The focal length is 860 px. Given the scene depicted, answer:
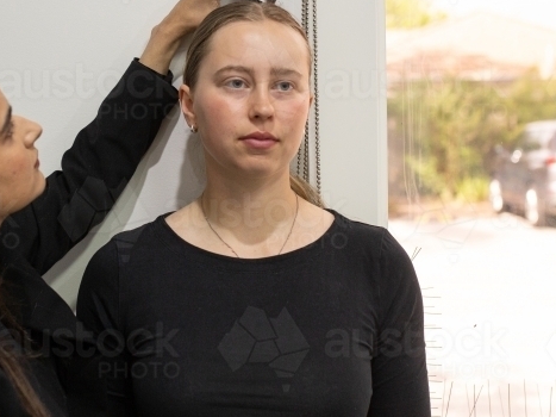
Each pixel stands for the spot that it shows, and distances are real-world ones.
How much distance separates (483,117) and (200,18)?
1.57 ft

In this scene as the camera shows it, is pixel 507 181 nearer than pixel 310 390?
No

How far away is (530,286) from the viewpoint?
54.1 inches

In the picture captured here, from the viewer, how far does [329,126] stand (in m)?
1.27

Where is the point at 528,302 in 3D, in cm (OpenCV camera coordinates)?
(38, 14, 137)

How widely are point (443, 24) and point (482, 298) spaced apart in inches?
16.8

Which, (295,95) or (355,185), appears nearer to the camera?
(295,95)

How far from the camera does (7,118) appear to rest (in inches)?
37.0

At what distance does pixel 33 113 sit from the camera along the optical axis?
1245 millimetres

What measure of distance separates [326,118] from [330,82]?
5 cm

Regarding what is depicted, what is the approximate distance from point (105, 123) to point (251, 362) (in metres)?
0.39

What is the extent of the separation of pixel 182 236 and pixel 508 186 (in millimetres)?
540

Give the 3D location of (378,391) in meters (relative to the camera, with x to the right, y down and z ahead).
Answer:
(0.13, 0.24, 1.16)

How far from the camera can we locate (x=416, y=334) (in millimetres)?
1168

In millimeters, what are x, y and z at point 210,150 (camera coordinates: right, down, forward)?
(-87, -74, 1095)

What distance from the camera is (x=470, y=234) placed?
4.49ft

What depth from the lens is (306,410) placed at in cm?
108

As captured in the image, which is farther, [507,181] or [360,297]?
[507,181]

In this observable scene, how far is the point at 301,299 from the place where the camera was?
1.11 m

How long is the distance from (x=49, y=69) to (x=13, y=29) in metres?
0.08

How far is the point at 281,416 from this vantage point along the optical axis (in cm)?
107
